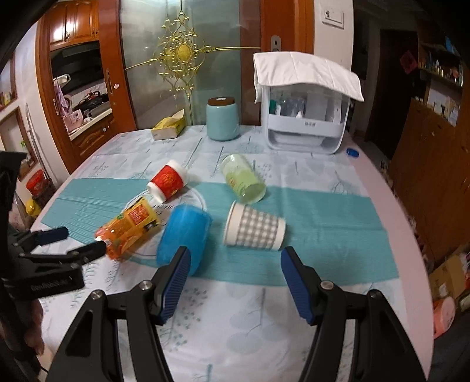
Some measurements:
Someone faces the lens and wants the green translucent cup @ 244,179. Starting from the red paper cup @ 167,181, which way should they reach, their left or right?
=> left
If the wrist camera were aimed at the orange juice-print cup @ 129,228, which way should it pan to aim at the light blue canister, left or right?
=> right
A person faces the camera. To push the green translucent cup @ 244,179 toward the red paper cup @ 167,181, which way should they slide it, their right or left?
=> right
